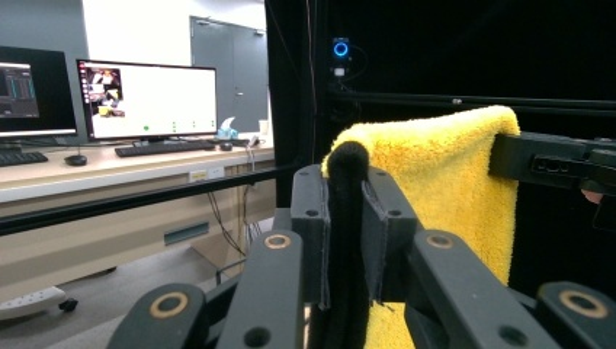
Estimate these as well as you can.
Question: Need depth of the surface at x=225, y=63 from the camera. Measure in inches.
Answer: The surface at x=225, y=63 sits about 175.8in away.

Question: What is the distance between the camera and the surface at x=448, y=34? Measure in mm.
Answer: 1050mm from the camera.

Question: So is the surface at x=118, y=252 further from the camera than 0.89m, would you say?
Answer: Yes.

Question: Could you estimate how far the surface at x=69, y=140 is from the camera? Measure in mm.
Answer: The surface at x=69, y=140 sits about 1453mm away.

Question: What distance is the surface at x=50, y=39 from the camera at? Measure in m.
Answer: The depth is 1.446m.

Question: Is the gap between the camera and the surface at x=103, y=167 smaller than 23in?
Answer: No.

